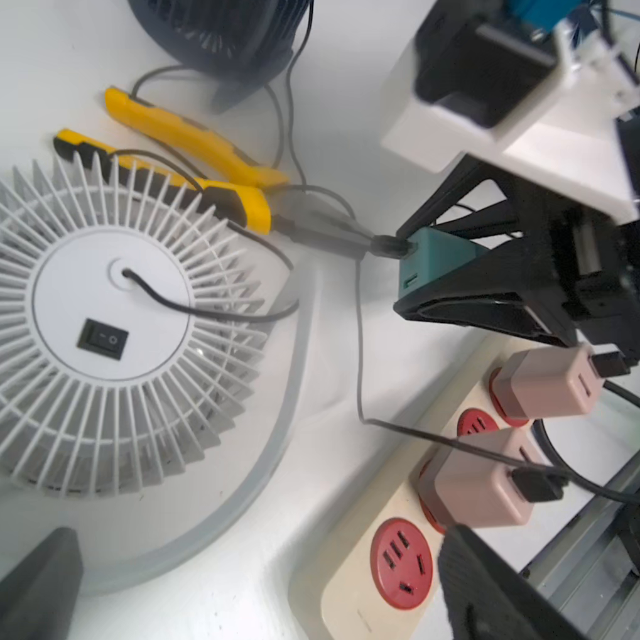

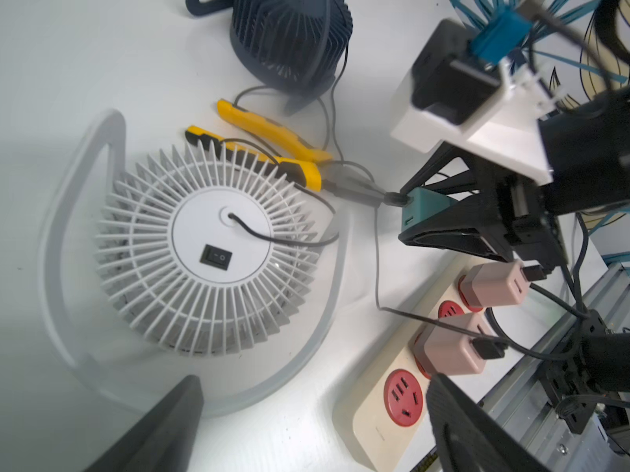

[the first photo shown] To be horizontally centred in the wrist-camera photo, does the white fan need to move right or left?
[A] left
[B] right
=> B
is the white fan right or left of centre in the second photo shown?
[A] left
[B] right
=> A
